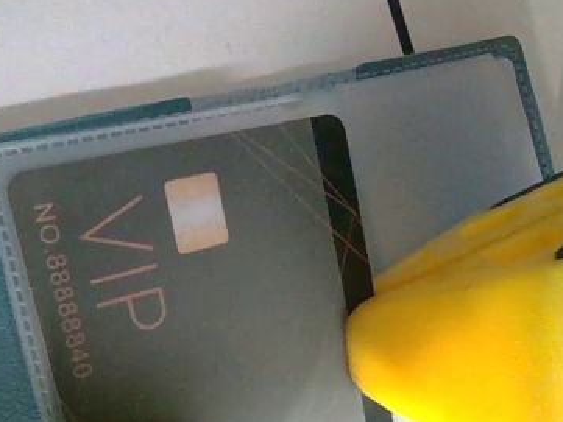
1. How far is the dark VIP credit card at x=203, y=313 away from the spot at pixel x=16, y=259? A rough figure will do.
0.03m or so.
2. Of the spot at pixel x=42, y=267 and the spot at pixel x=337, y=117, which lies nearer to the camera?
The spot at pixel x=42, y=267 is the nearer one.
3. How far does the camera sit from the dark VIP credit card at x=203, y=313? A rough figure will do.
Its depth is about 0.09m.
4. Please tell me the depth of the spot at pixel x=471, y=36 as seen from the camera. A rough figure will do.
Looks like 0.16m.
